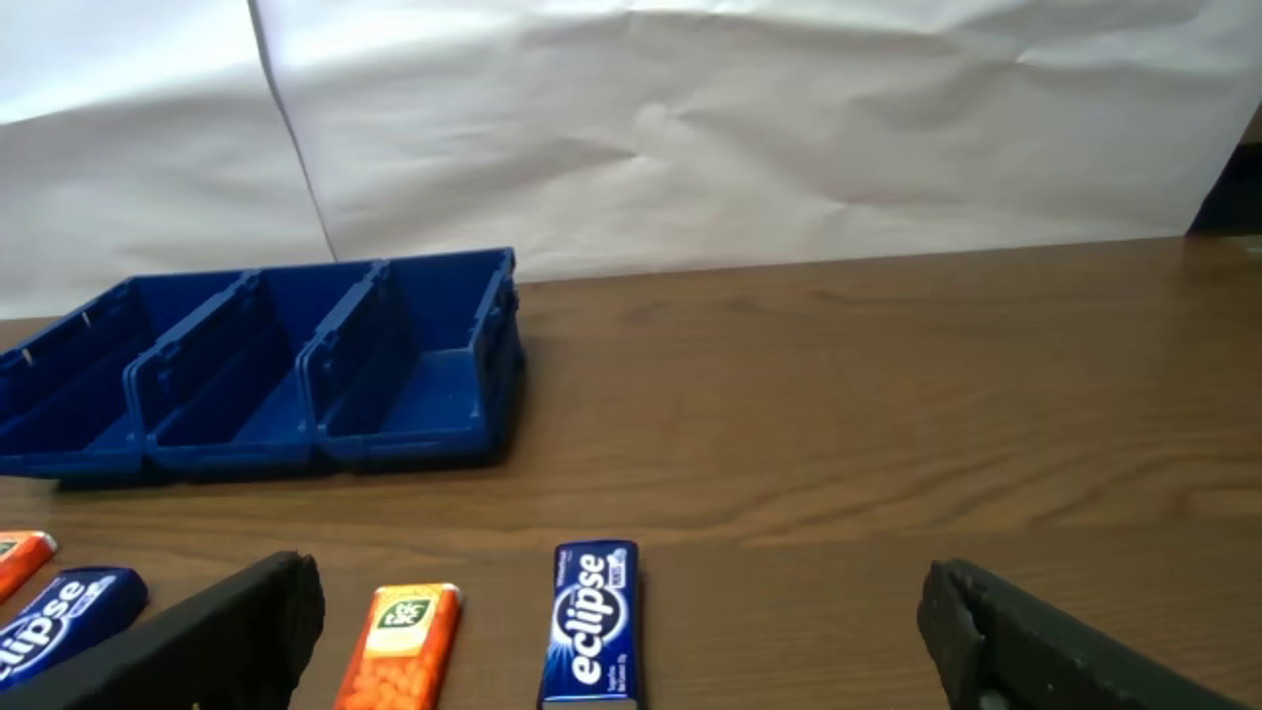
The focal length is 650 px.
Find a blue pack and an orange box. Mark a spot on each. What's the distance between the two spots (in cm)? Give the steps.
Blue pack: at (594, 639), depth ~ 25.8 cm
Orange box: at (391, 681), depth ~ 25.2 cm
Difference across the image ~ 8.1 cm
Depth difference = 25.8 - 25.2 = 0.6 cm
Total distance = sqrt(difference across the image**2 + depth difference**2) = sqrt(8.1**2 + 0.6**2) = 8.1 cm
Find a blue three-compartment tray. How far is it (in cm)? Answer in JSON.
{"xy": [217, 393], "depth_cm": 41.3}
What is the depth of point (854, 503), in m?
0.340
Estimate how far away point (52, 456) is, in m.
0.375
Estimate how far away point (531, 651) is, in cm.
27.8
